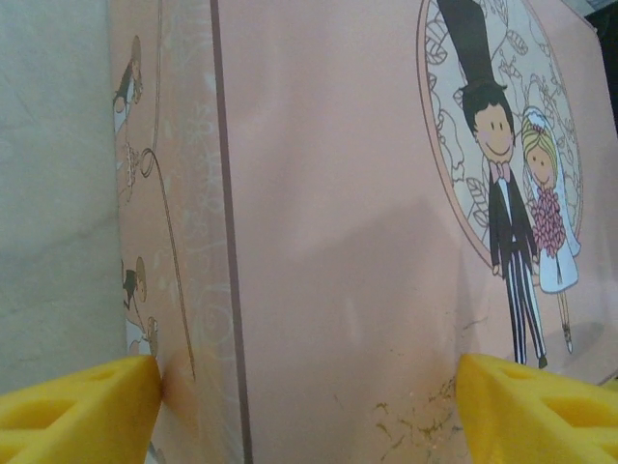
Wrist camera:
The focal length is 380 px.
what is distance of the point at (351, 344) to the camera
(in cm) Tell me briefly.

Relative to the camera, the point at (351, 344) sits at a depth of 7.6 centimeters.

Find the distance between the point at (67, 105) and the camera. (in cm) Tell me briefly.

The camera sees the point at (67, 105) at a depth of 12.5 centimeters.

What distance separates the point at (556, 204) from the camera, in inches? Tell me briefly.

The point at (556, 204) sits 5.7 inches from the camera.

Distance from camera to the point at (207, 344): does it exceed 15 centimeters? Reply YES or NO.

NO

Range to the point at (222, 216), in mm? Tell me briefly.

The camera is separated from the point at (222, 216) by 65 millimeters.

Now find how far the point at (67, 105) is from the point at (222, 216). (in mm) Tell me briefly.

Taking depth into account, the point at (222, 216) and the point at (67, 105) are 97 millimeters apart.

